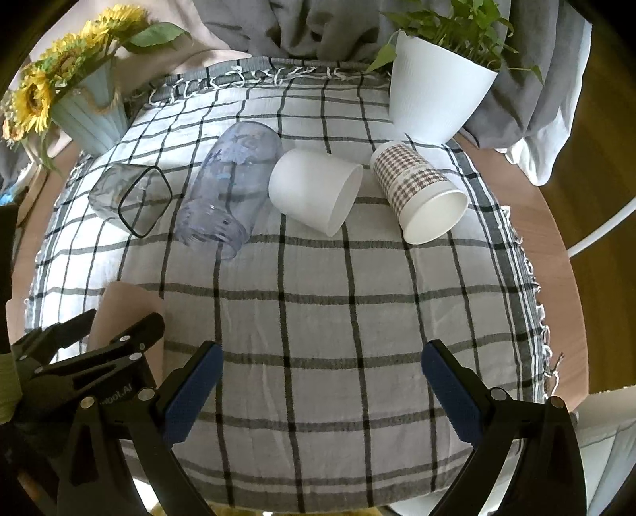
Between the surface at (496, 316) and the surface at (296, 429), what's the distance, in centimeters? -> 21.9 centimeters
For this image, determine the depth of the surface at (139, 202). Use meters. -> 0.197 meters
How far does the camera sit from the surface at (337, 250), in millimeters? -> 219 millimeters
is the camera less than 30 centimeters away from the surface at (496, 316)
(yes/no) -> yes
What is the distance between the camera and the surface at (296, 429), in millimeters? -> 159 millimeters
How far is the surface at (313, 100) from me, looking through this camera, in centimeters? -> 31.5 centimeters
